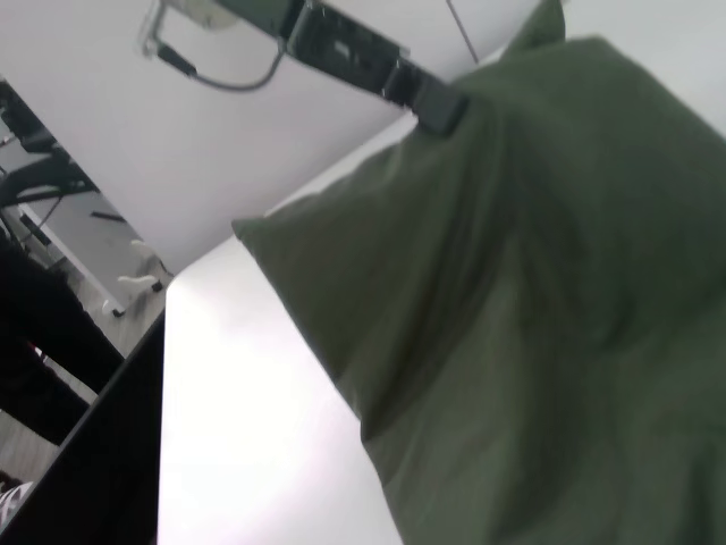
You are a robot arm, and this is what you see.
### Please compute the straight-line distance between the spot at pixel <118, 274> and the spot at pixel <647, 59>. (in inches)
about 82.6 inches

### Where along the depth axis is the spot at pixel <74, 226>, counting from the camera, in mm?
about 2198 millimetres

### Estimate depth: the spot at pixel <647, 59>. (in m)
about 0.503 metres

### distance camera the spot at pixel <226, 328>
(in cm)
about 56.2 centimetres

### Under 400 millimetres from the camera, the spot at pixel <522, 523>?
yep

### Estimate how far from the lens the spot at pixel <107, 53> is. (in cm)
about 66.4 centimetres

